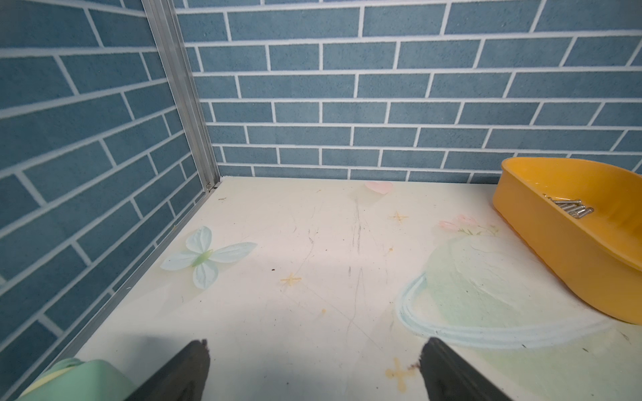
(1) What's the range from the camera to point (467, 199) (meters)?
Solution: It's roughly 0.385 m from the lens.
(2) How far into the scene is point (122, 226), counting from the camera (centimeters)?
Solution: Roughly 31.6 cm.
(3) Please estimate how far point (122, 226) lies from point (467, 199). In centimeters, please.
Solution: About 53.8 cm apart.
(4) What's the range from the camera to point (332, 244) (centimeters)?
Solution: Around 30.2 cm.
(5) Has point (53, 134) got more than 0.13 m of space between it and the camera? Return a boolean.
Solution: True
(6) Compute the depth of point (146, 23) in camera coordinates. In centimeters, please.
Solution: Depth: 33.4 cm.
